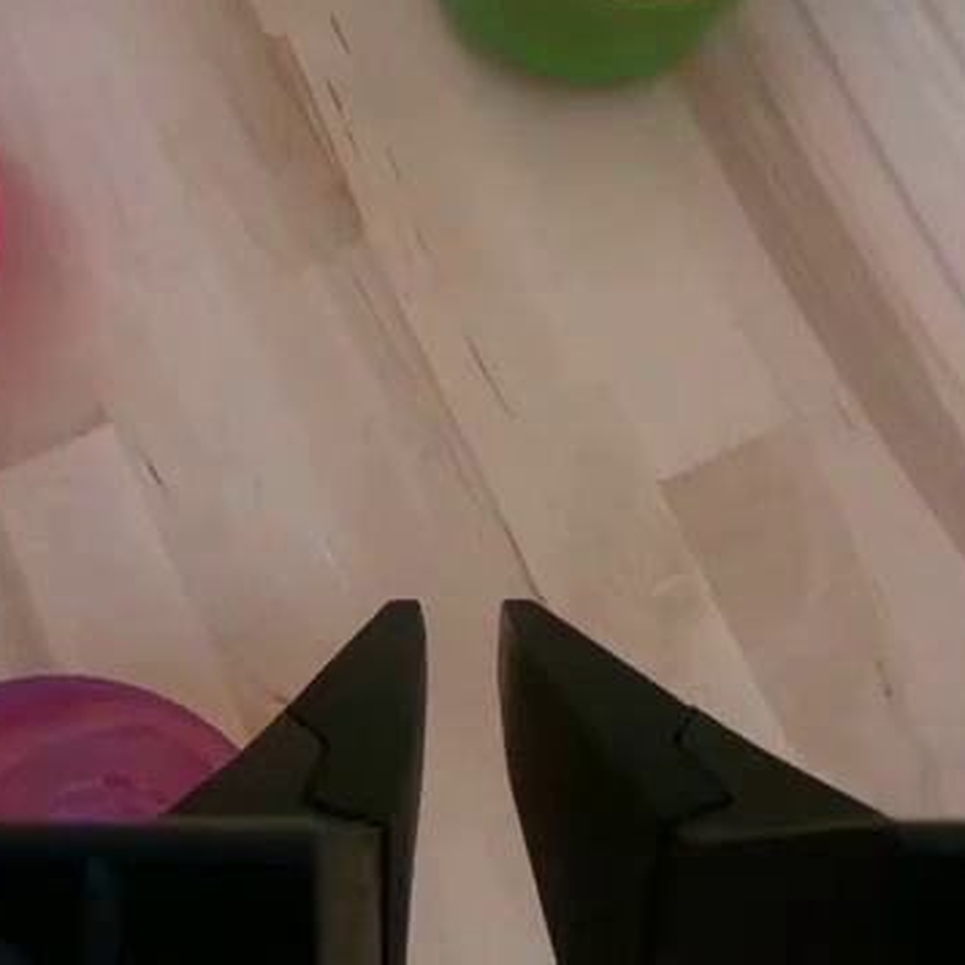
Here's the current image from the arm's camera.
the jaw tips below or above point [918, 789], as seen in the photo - Above
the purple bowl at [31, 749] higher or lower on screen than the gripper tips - Lower
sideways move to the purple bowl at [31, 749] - Left: 4.3 inches
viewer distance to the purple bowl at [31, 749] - 9.4 inches
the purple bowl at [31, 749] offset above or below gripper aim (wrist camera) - Down: 3.8 inches
